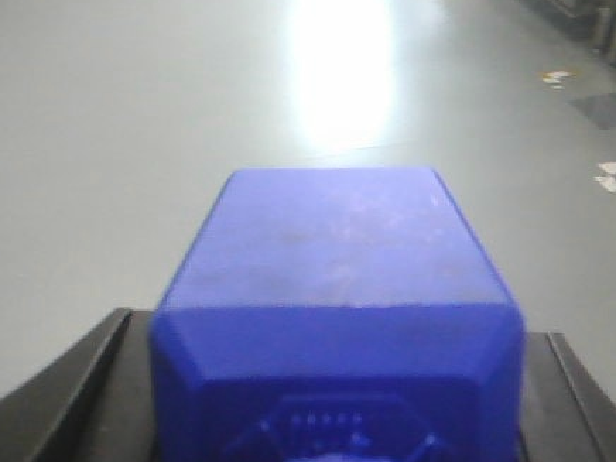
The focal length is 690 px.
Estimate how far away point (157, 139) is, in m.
1.953
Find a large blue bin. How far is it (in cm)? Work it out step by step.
Location: (336, 332)
Edge pixels: (154, 379), (519, 379)
Size in pixels = 519 - 154 = 365 px
Physical size ≈ 4.5 cm
Distance from the camera = focal length × physical size / size in pixels = 690 × 4.5 / 365 = 8.5 cm
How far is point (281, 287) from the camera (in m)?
0.099
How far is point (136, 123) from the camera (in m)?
2.008
